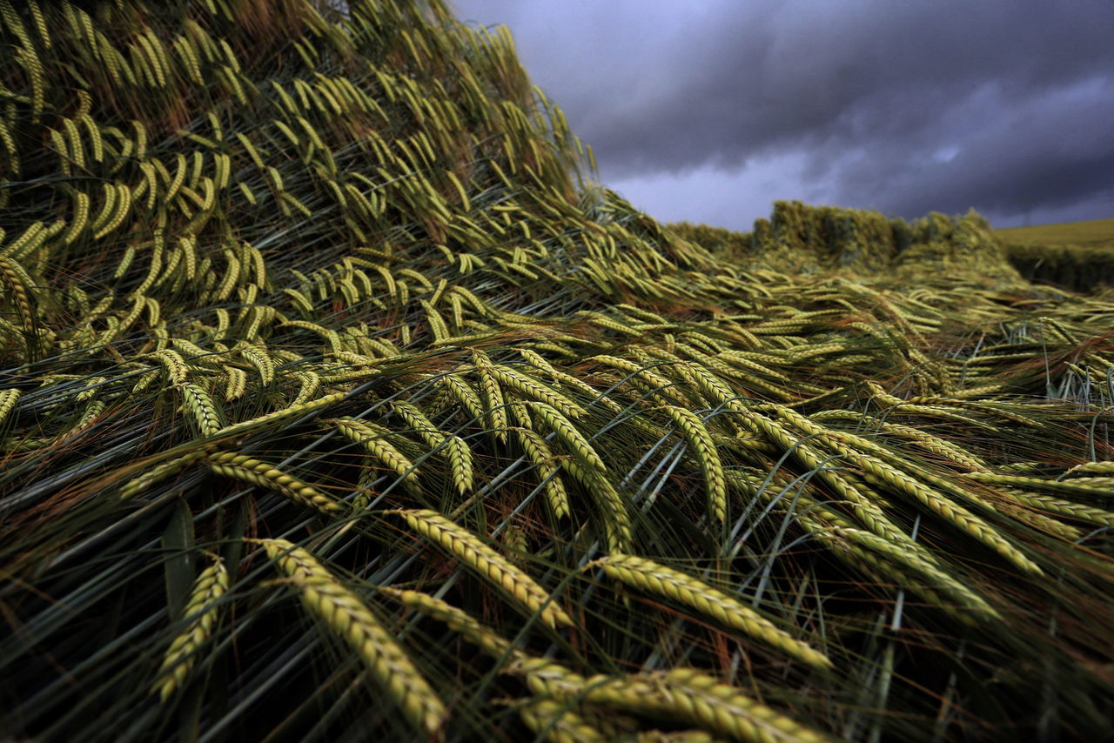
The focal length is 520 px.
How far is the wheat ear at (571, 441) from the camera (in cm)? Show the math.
Edge pixels: (537, 401), (604, 472)
True size ≈ 5.4 cm
Apparent size = √((604 − 537)² + (472 − 401)²) = 98 px
Depth = focal length × true size / apparent size = 520 × 5.4 / 98 = 28.7 cm
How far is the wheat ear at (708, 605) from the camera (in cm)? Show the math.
Edge pixels: (590, 561), (831, 664)
True size ≈ 10.6 cm
Apparent size = √((831 − 590)² + (664 − 561)²) = 262 px
Depth = focal length × true size / apparent size = 520 × 10.6 / 262 = 21.0 cm
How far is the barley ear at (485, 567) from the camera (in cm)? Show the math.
Edge pixels: (411, 510), (573, 624)
True size ≈ 8.6 cm
Apparent size = √((573 − 411)² + (624 − 510)²) = 198 px
Depth = focal length × true size / apparent size = 520 × 8.6 / 198 = 22.6 cm
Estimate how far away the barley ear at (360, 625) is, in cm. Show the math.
Edge pixels: (274, 539), (443, 723)
True size ≈ 8.8 cm
Apparent size = √((443 − 274)² + (723 − 539)²) = 250 px
Depth = focal length × true size / apparent size = 520 × 8.8 / 250 = 18.3 cm
